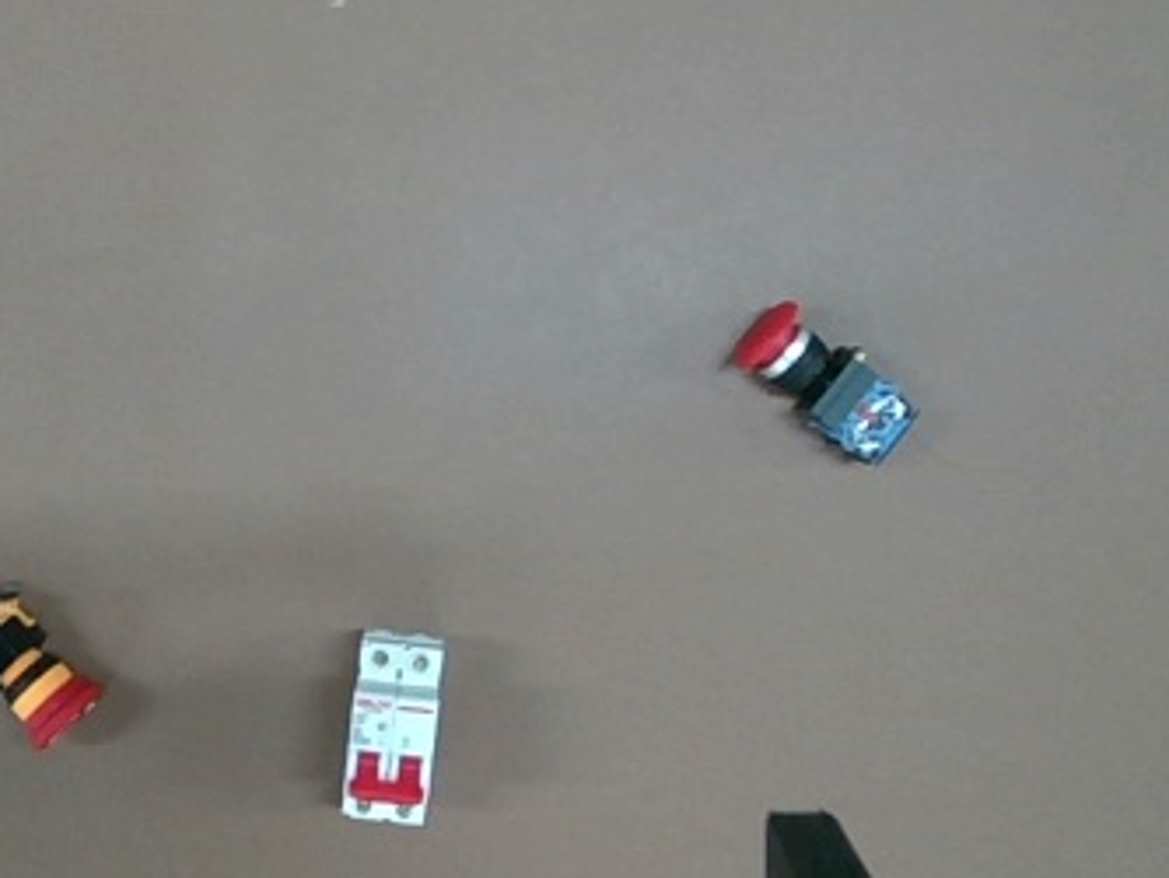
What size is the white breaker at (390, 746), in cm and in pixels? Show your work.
Actual size ≈ 7.9 cm
Opposite edges: (381, 824), (405, 633)
Size in pixels = √((405 - 381)² + (824 - 633)²) = 193 px
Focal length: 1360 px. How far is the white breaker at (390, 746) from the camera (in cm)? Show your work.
Distance from the camera = focal length × actual size / size in pixels = 1360 × 7.9 / 193 = 55.7 cm
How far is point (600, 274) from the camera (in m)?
0.629
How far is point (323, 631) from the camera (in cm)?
62.5
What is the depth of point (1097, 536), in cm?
62.9
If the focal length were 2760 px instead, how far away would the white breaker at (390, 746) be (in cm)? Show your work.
Distance from the camera = focal length × actual size / size in pixels = 2760 × 7.9 / 193 = 113.0 cm
